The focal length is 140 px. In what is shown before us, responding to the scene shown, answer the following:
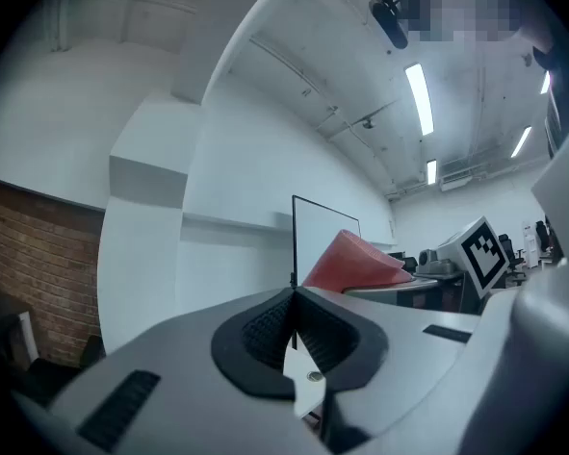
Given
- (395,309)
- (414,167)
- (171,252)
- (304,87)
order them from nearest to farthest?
1. (395,309)
2. (171,252)
3. (304,87)
4. (414,167)

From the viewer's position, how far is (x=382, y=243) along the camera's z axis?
294.9 cm

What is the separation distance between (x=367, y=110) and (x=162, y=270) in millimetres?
2574

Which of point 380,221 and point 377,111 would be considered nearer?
point 377,111

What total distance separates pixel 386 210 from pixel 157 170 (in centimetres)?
479.3

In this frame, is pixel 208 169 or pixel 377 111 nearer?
pixel 208 169

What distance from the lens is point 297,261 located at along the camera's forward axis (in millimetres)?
963

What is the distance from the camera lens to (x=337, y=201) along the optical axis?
1.83 m

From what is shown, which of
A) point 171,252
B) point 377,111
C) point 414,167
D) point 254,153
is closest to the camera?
point 171,252

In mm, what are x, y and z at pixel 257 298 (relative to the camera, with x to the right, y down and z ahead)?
(-19, 50, 95)

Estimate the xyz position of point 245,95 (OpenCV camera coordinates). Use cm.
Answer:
(-40.2, -133.4, 112.7)

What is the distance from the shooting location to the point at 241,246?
1048 mm

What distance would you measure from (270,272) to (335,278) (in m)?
1.07

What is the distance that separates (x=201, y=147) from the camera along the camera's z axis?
2.641 ft

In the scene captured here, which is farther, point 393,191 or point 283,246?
point 393,191

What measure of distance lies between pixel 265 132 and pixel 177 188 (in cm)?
99.6

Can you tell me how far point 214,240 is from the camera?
3.067ft

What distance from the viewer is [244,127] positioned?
1060mm

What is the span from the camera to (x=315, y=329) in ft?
0.28

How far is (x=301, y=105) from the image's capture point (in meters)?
1.49

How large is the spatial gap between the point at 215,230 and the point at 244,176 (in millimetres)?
433

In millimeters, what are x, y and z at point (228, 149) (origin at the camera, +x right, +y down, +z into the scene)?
(-409, -564, 937)

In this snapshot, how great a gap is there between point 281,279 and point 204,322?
1223mm
